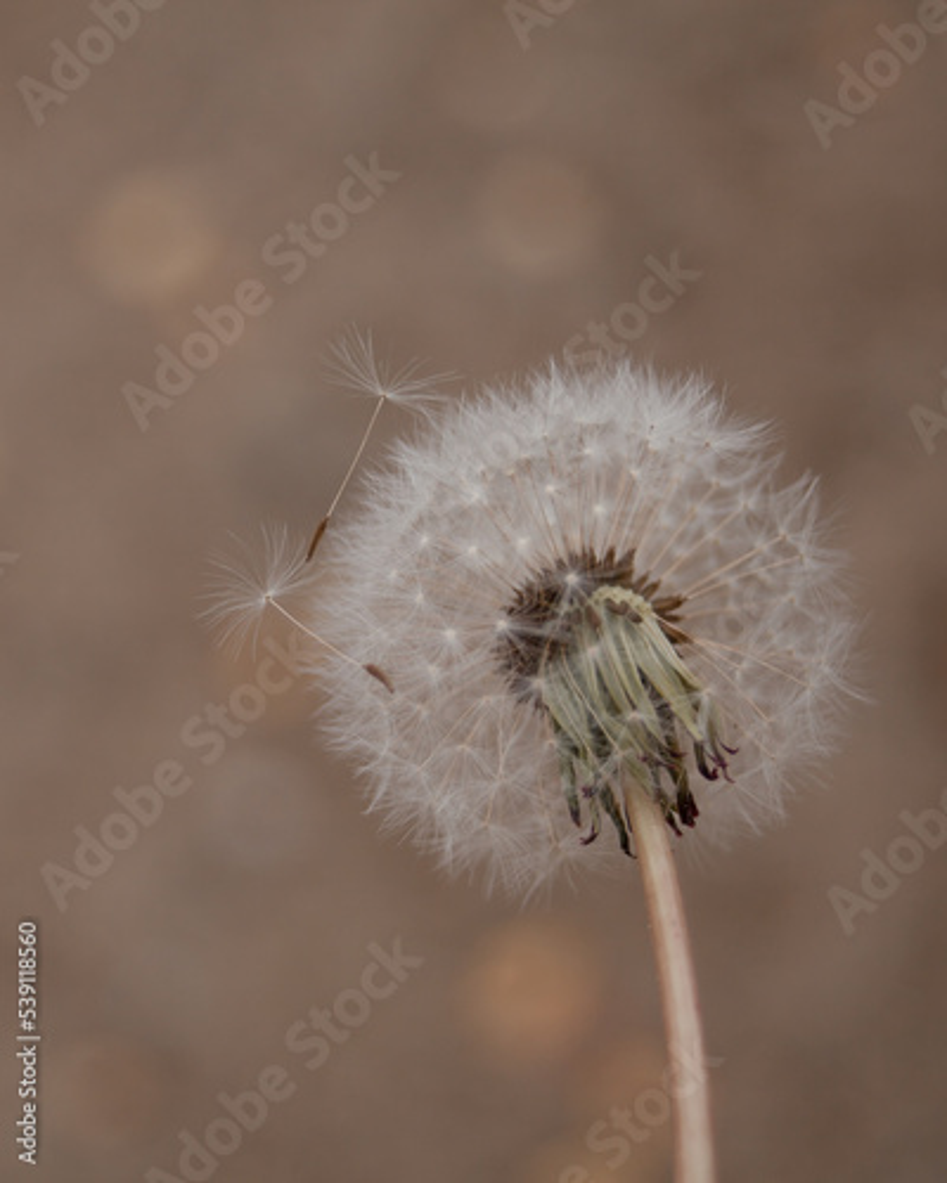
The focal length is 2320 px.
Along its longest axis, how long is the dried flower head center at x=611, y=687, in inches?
I'd guess 0.9 inches.

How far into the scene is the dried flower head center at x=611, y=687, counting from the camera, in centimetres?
The dried flower head center at x=611, y=687 sits about 17.4 centimetres away.

